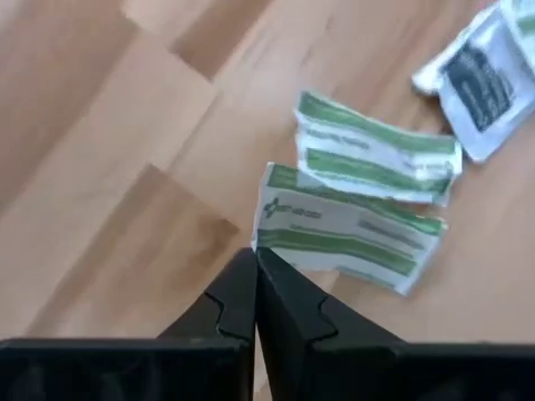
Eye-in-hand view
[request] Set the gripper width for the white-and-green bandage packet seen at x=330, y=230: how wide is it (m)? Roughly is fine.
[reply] Best guess: 0.03 metres.
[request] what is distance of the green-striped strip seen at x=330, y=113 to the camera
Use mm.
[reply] That's 140 millimetres.
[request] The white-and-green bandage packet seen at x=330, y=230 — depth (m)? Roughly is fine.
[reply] 0.14 metres.
